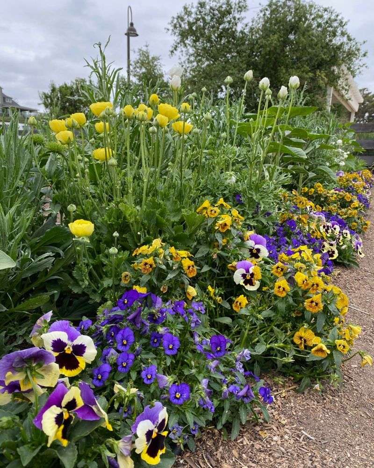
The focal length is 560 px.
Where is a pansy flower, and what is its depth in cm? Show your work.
Location: (151, 433)
Endpoints: (148, 463), (156, 401)
Span in the image = √((156 − 148)² + (463 − 401)²) = 63 px
Real span ≈ 6.5 cm
Depth = focal length × real span / span in the image = 560 × 6.5 / 63 = 57.8 cm
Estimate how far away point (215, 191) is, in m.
0.821
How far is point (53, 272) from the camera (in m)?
0.680
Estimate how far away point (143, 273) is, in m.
0.672
